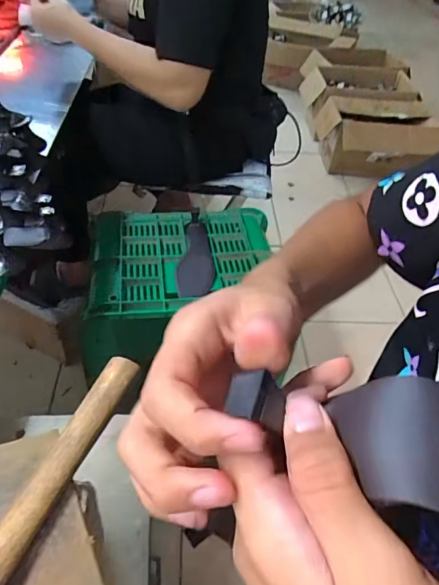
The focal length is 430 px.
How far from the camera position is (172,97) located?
0.734 meters

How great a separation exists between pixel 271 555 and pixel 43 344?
1.373 m

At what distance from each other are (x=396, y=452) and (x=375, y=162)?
86.26 inches

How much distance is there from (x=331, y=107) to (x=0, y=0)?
5.523 ft

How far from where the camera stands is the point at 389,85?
2.520 meters

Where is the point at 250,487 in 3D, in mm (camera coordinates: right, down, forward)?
(11, 68, 154)

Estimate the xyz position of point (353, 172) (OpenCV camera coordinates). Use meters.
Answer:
(0.658, -0.593, 2.124)

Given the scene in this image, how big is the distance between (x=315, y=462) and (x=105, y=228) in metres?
0.854

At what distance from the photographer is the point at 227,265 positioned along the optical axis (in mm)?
874

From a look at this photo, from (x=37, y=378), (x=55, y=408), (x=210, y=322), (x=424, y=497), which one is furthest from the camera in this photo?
(x=37, y=378)

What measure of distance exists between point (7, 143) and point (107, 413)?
0.433 meters

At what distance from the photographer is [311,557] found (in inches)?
5.32

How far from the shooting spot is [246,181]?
1005mm

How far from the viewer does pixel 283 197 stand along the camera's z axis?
80.49 inches

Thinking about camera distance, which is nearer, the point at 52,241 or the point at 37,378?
the point at 52,241

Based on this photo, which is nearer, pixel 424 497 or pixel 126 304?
pixel 424 497

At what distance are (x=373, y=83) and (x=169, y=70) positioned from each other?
7.344 ft

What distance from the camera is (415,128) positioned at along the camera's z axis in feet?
6.897

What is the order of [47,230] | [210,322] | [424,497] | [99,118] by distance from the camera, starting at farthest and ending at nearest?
[99,118] → [47,230] → [210,322] → [424,497]

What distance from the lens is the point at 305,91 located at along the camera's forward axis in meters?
2.523

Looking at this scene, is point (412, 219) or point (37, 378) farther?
point (37, 378)

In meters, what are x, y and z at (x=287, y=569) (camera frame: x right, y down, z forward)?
(0.021, 0.084, 0.136)

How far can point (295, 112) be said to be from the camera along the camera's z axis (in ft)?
8.298
